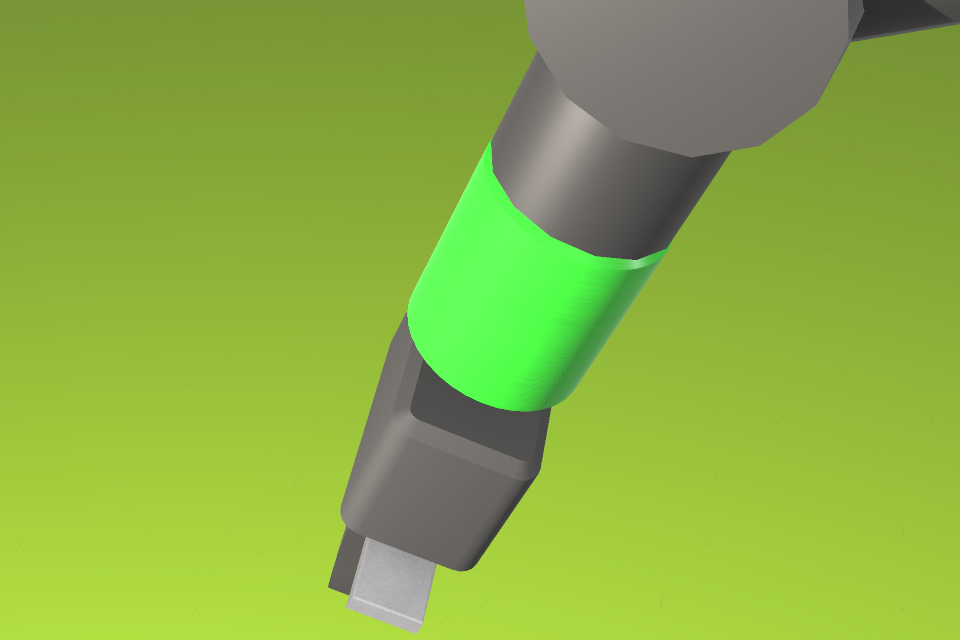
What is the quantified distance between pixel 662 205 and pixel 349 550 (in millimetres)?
174

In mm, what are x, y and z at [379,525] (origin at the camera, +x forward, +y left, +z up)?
(378, 26, -54)

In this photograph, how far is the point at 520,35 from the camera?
272.2 cm

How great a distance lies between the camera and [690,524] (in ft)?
5.54

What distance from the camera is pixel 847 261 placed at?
7.050 feet

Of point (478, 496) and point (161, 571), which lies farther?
point (161, 571)

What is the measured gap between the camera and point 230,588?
1577 millimetres

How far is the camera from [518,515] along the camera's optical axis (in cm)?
168.7

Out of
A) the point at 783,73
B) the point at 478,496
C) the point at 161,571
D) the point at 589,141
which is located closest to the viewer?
the point at 783,73

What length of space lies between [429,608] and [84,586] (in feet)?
1.24

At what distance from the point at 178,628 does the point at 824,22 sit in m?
1.38

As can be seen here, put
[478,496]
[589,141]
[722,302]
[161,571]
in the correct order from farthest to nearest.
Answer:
[722,302] → [161,571] → [478,496] → [589,141]

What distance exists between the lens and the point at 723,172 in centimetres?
234.4

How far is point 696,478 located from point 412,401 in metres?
1.43

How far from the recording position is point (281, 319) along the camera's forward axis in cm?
197.4

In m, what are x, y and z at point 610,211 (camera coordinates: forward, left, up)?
(0.315, -0.029, 0.024)

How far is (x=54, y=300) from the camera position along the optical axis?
6.518 feet

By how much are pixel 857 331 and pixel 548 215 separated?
1.76 m

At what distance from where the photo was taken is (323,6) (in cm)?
278.8

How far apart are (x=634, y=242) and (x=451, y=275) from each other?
0.05 m

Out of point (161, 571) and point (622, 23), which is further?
point (161, 571)

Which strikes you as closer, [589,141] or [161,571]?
[589,141]

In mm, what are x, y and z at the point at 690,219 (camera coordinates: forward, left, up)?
(2224, -325, 155)
